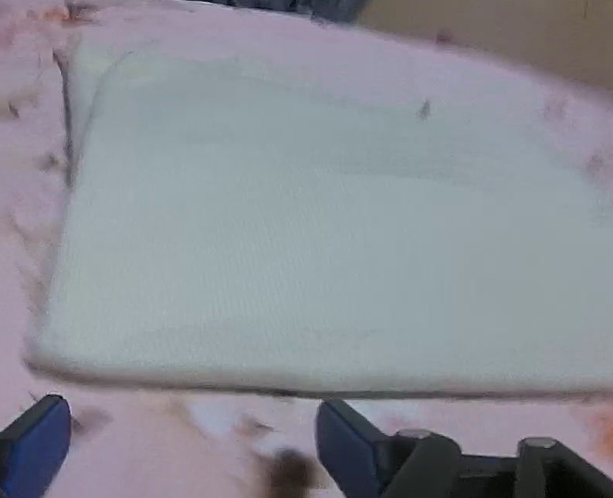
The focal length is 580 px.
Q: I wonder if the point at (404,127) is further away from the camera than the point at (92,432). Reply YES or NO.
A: YES
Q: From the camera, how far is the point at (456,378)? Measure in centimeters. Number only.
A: 22.1
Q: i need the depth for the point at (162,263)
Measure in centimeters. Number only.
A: 22.1
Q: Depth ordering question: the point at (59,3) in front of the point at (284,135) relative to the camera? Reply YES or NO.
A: NO
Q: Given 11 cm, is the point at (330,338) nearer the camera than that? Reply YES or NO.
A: NO
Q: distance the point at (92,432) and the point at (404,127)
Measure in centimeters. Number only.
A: 33.6
